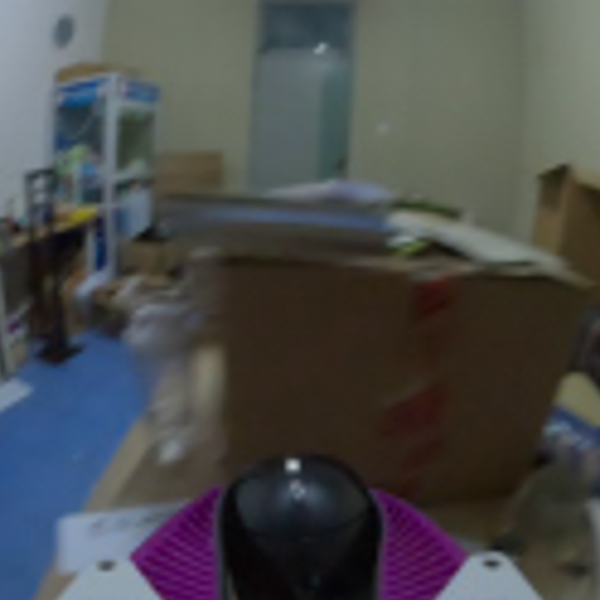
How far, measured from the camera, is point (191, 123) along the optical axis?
3.57 meters

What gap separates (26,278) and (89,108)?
1.44 metres

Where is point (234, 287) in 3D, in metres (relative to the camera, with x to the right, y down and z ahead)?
(-0.058, -0.011, 0.377)

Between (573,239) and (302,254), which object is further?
(573,239)

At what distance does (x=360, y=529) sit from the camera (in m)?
0.11

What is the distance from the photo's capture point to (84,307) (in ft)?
8.63

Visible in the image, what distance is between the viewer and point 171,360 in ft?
1.64

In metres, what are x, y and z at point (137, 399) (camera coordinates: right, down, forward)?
(-0.813, 0.487, 1.976)

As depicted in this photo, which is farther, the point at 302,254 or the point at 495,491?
the point at 495,491

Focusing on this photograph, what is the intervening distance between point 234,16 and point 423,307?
3964mm

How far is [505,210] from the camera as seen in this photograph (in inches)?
136.18

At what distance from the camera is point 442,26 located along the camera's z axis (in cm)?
307.7

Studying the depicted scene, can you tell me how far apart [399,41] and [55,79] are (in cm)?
295.8

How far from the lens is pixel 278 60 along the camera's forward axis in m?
3.35

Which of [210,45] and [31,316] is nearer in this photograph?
[31,316]

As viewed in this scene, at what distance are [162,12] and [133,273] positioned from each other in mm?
2656

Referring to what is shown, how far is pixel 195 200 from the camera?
0.41m

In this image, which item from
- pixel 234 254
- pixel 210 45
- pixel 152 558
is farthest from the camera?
pixel 210 45

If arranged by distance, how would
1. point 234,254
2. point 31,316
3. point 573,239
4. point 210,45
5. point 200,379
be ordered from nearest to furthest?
point 234,254
point 200,379
point 573,239
point 31,316
point 210,45

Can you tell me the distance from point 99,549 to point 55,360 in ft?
7.25

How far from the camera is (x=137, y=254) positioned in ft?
9.97

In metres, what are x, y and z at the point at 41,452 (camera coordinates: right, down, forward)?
(-1.112, 0.633, 1.481)

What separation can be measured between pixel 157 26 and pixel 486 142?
327.4 cm
